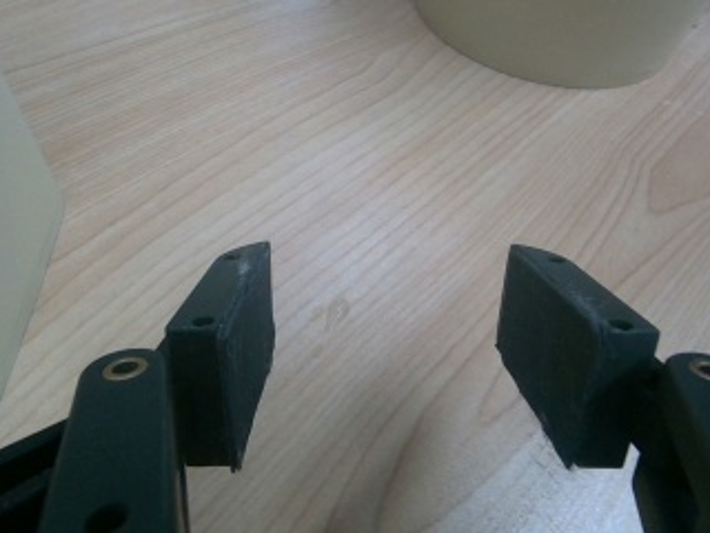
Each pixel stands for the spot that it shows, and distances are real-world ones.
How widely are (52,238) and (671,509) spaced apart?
16.3 centimetres

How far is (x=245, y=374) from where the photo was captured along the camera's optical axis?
0.080 metres

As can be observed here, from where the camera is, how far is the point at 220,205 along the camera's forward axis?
16.0cm

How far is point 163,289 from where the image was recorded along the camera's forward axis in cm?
14.0

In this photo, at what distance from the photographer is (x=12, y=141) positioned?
12.4 cm

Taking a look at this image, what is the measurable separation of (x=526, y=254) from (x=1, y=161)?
0.128 metres

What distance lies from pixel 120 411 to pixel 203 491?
64mm

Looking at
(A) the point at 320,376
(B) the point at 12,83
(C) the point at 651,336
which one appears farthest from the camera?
(B) the point at 12,83

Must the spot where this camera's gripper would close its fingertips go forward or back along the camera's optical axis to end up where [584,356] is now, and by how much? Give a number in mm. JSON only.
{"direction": "back", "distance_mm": 40}

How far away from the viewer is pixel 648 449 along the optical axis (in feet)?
0.229

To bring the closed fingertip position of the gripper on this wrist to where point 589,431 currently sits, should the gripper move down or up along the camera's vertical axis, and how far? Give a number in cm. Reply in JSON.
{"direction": "down", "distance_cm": 1.8}

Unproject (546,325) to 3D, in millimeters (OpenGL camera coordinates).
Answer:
(33, -10, -85)

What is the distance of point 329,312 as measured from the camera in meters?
0.141

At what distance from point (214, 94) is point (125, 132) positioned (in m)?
0.038

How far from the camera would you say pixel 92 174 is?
0.538 feet

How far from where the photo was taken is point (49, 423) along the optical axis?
11.6cm

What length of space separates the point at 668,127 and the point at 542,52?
0.062m

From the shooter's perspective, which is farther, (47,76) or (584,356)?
(47,76)

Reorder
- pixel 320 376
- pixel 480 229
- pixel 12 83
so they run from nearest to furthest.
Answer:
pixel 320 376 < pixel 480 229 < pixel 12 83

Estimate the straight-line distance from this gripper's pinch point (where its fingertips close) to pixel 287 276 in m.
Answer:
0.043

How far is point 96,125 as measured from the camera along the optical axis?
17.8cm

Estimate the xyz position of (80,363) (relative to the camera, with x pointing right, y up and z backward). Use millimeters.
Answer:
(-73, -26, -126)

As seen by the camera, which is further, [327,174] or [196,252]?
[327,174]

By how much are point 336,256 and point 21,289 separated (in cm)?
8.9

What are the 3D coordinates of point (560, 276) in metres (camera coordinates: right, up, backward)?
(0.036, -0.002, -0.085)

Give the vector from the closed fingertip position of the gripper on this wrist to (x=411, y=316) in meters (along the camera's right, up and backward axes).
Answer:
(0.010, -0.007, -0.029)

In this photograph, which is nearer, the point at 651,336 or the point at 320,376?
the point at 651,336
